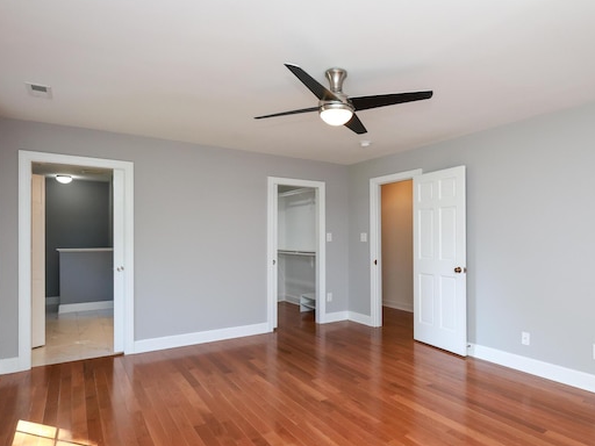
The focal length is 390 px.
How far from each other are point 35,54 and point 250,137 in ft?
7.00

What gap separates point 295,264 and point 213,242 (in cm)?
266

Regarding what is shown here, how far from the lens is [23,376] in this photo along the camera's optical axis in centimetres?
361

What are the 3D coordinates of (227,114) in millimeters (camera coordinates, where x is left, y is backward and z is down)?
(624, -3560, -974)

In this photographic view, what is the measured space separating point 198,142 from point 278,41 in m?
2.60

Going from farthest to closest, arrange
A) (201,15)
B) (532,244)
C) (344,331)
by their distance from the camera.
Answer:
(344,331) → (532,244) → (201,15)

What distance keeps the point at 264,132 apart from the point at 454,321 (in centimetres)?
285

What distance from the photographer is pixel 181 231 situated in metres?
4.59

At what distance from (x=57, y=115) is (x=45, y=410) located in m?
2.51

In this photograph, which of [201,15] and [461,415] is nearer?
[201,15]

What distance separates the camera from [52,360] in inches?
160

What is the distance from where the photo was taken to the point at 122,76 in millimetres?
2798

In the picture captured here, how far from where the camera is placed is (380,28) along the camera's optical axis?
2.09 meters

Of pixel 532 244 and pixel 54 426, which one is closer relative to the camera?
pixel 54 426

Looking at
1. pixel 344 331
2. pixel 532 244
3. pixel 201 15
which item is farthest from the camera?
pixel 344 331

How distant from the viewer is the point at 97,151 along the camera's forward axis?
13.7 ft

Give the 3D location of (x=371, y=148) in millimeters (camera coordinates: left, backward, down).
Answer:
(-912, -4730, -915)

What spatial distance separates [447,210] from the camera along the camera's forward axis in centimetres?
416

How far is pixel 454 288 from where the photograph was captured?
4.04 meters

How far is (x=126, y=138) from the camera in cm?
433

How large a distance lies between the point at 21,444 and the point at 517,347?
3.93m

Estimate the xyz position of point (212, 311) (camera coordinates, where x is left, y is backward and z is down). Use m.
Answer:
(1.02, -4.72, 1.08)

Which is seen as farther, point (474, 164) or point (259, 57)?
point (474, 164)
